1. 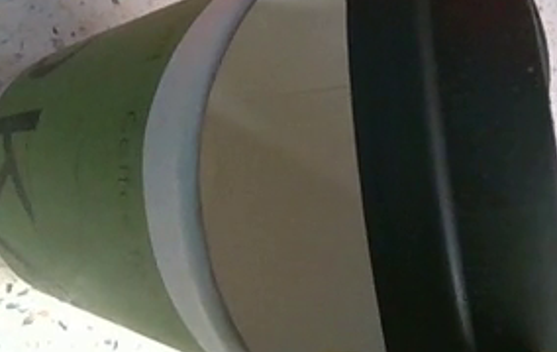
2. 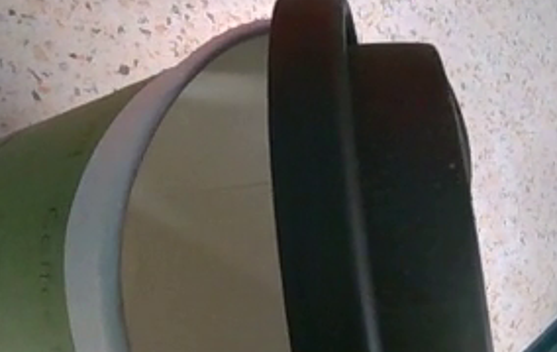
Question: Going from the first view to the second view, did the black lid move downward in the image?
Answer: yes

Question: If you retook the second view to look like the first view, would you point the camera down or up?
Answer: down

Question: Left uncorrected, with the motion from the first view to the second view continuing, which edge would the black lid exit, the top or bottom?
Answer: bottom

